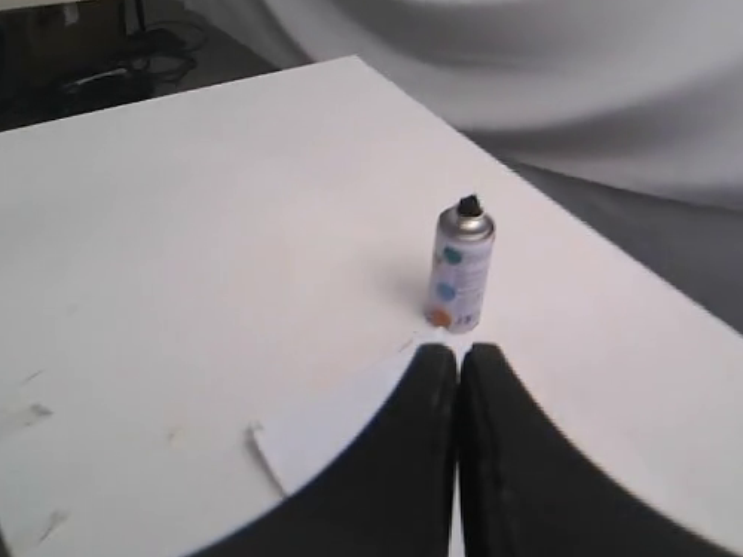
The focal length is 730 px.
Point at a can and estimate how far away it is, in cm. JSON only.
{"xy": [464, 229], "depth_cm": 69.9}
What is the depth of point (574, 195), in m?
1.33
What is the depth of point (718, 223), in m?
1.11
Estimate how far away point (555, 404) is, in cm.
71.6
